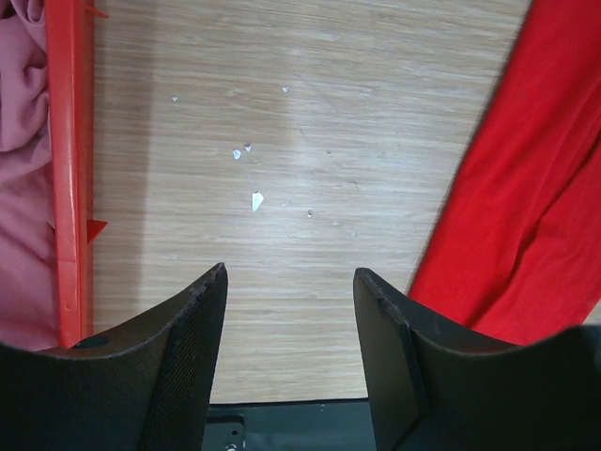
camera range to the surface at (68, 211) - 21.3cm
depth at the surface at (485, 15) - 27.9cm
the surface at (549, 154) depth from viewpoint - 32.2cm
